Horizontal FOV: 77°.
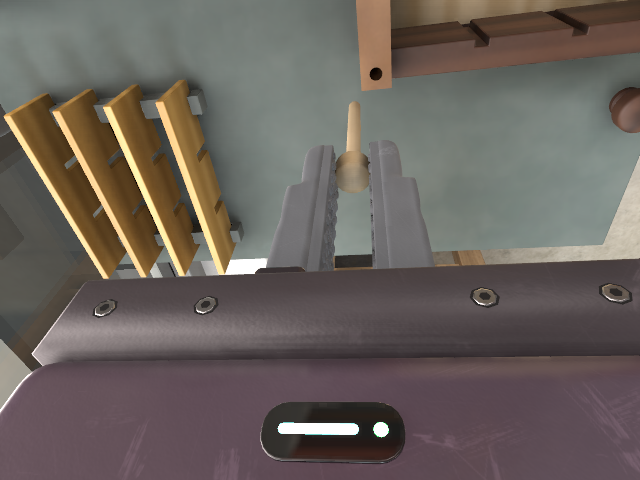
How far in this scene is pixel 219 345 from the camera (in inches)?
2.69

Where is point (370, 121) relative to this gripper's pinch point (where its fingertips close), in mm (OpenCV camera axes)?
(25, -59, 141)

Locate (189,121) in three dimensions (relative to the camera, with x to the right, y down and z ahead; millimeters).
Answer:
(-94, -85, 290)

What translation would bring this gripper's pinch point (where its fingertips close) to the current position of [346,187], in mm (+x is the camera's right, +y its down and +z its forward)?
(-3, 10, -7)

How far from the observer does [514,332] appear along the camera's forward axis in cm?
6.3

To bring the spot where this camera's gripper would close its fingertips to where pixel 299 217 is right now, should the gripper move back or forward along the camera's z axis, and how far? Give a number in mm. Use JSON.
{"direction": "back", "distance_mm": 43}

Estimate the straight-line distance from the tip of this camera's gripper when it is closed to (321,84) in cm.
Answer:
15.1

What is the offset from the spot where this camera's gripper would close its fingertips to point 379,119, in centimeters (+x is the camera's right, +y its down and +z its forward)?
(3.1, -6.0, 13.9)

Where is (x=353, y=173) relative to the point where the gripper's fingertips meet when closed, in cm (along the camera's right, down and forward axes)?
(-0.1, 0.5, -1.1)

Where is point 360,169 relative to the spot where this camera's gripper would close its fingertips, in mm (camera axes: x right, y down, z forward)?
(2, 3, -11)

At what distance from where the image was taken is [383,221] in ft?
0.37

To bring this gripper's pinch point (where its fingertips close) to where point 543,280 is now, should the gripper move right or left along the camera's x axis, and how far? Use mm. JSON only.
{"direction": "right", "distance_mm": 26}

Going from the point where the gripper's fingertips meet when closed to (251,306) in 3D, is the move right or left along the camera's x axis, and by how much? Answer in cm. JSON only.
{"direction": "left", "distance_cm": 2.6}

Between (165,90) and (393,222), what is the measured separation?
254 mm

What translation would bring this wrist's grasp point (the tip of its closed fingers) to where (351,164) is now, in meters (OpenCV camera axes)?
(-0.001, 0.002, -0.011)

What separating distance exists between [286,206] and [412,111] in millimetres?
206

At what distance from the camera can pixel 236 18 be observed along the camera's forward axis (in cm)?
26.4

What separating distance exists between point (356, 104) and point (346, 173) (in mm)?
72

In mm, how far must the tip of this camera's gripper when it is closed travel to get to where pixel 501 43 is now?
120

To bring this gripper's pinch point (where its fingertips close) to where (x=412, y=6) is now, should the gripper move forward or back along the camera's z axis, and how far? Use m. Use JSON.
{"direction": "forward", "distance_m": 0.083}
